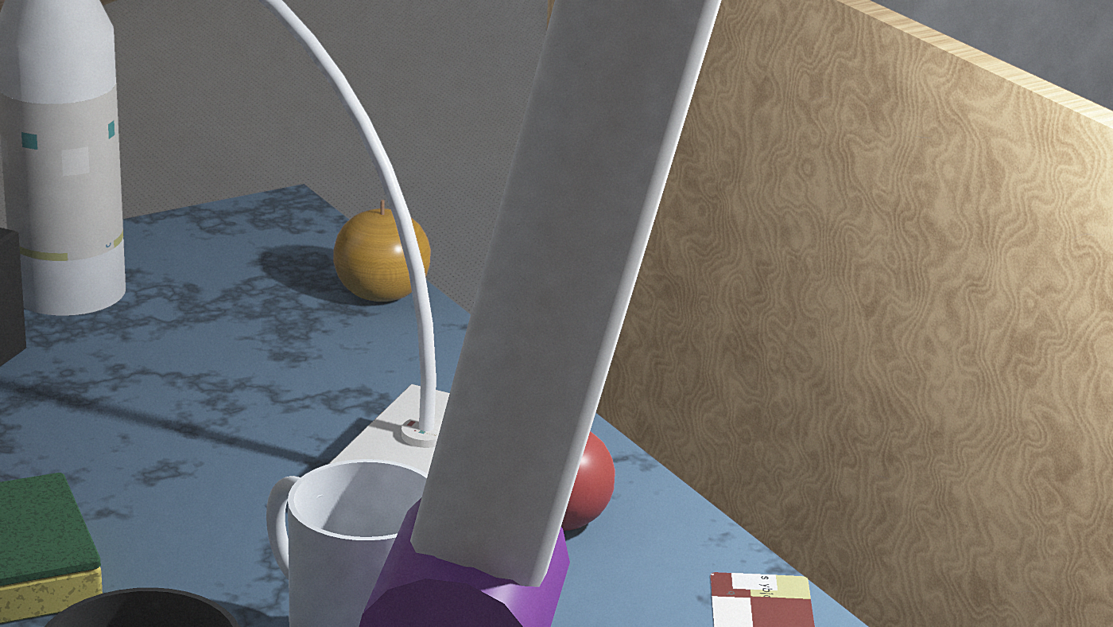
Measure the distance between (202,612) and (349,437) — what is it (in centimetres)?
34.1

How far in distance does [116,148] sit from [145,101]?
273.4cm

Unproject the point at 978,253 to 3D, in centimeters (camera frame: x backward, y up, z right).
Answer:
(-140.9, 3.7, 26.3)

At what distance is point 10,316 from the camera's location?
4.684 feet

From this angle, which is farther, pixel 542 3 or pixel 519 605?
pixel 542 3

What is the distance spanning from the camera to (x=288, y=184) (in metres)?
3.841

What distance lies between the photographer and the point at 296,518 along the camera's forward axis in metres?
1.104

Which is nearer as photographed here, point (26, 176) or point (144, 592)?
point (144, 592)

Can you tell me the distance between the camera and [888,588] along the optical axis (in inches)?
61.44

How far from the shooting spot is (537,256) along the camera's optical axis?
867 mm

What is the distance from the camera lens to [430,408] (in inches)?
51.21

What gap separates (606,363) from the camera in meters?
0.902

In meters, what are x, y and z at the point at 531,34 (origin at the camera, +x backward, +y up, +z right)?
(-4.585, 0.566, -0.051)

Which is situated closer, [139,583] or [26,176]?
[139,583]

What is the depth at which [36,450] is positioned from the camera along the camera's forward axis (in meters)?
1.340

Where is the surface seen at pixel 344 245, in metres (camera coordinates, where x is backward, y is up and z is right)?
(-1.512, 0.046, -0.142)

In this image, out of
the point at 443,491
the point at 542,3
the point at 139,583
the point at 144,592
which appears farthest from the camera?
the point at 542,3

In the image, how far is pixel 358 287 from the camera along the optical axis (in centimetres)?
151.5

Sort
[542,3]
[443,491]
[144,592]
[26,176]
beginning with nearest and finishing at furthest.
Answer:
1. [443,491]
2. [144,592]
3. [26,176]
4. [542,3]

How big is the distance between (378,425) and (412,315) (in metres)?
0.214

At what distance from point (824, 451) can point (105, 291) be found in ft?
1.674

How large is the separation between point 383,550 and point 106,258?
1.586ft

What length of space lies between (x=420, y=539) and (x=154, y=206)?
2.871 metres
